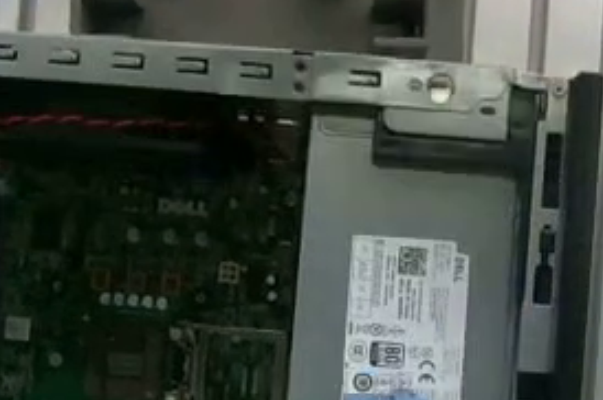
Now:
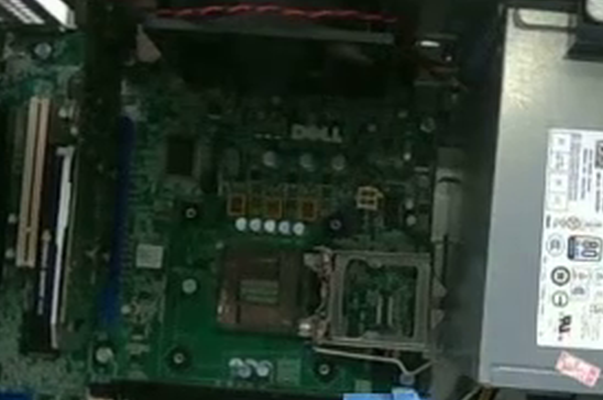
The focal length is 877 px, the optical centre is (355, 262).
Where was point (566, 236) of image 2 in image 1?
[369, 342]
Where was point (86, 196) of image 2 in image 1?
out of view
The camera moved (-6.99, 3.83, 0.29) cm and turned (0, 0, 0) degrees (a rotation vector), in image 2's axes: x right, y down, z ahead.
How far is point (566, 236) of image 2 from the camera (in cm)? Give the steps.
Same point in image 1: (369, 342)
Lens distortion: small
Without the rotation = (369, 342) rotated by (0, 0, 0) degrees = (369, 342)
Disparity in x = 369 − 566 = -197 px
Pixels from centre = 369 − 355 = 14 px
Depth = (focal length × move right − pixels from centre × move ahead) / disparity = (877 × (-6.99) − 14 × 0.29) / (-197) = (-6130.23 − 4.06) / (-197) = -6134.29 / (-197) = 31.1 cm
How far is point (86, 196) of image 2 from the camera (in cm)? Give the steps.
Same point in image 1: out of view, so can't triangulate
Estimated depth ≈ 39.4 cm
